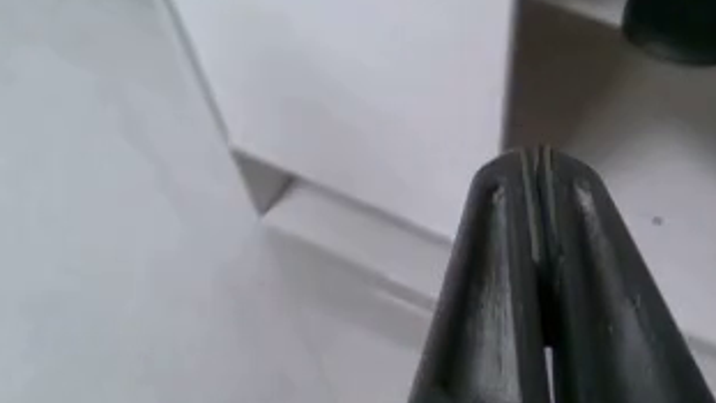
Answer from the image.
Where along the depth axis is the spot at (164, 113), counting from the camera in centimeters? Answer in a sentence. The spot at (164, 113) is at a depth of 114.9 cm.
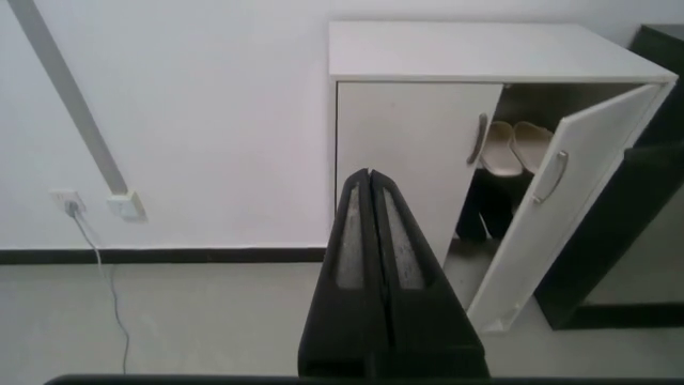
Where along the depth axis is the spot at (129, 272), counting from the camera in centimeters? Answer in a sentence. The spot at (129, 272) is at a depth of 125.5 cm.
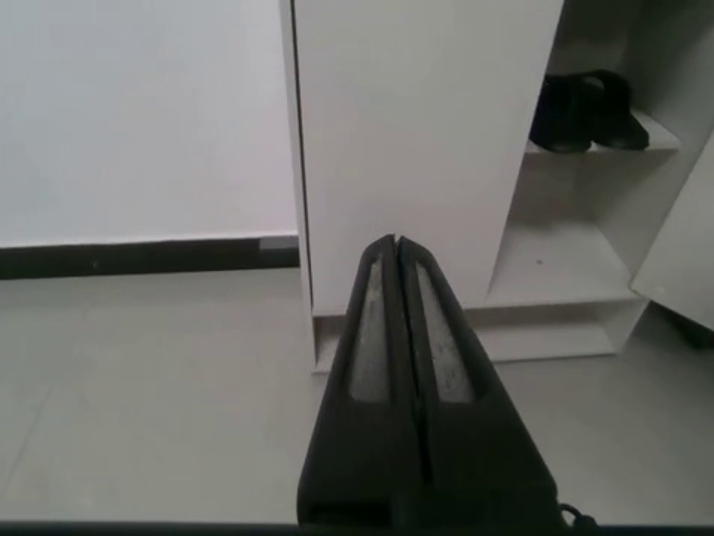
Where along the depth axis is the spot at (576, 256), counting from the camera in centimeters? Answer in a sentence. The spot at (576, 256) is at a depth of 85.7 cm.
